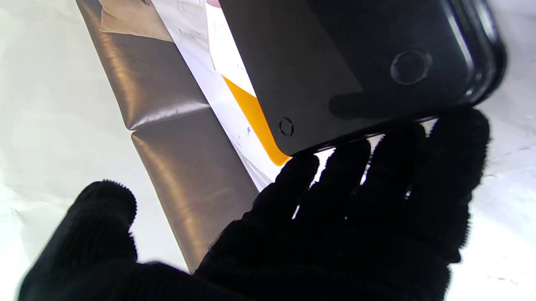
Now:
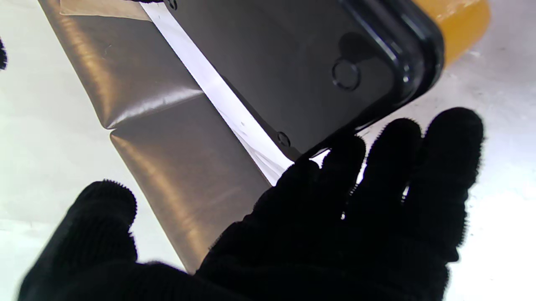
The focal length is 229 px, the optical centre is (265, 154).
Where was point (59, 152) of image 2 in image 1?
[90, 144]
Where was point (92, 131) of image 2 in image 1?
[117, 130]
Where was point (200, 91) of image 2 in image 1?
[207, 105]
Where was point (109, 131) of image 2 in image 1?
[131, 132]
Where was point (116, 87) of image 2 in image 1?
[140, 96]
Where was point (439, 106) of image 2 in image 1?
hidden
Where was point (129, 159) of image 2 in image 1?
[144, 155]
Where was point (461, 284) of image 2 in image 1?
hidden
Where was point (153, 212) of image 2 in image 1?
[159, 200]
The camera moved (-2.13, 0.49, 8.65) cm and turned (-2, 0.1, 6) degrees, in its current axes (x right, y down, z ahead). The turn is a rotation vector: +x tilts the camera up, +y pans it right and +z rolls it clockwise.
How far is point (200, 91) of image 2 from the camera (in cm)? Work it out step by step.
Same point in image 1: (207, 105)
Lens distortion: small
Corrected for the turn = (207, 105) rotated by (2, -0.1, -6) degrees = (201, 103)
Parallax in y = 103 - 91 = 12 px
Pixels from centre = 103 - 154 = -51 px
Depth = (focal length * move down - pixels from centre * move ahead) / parallax = (229 * 0.49 - (-51) * 8.65) / 12 = (112.21 - (-441.15)) / 12 = 553.36 / 12 = 46.1 cm
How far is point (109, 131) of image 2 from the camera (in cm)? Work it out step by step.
Same point in image 1: (131, 132)
Lens distortion: small
Corrected for the turn = (131, 132) rotated by (2, -0.1, -6) degrees = (128, 138)
Parallax in x = 128 - 109 = 19 px
Pixels from centre = 128 - 265 = -137 px
Depth = (focal length * move right - pixels from centre * move ahead) / parallax = (229 * (-2.13) - (-137) * 8.65) / 19 = (-487.77 - (-1185.05)) / 19 = 697.28 / 19 = 36.7 cm
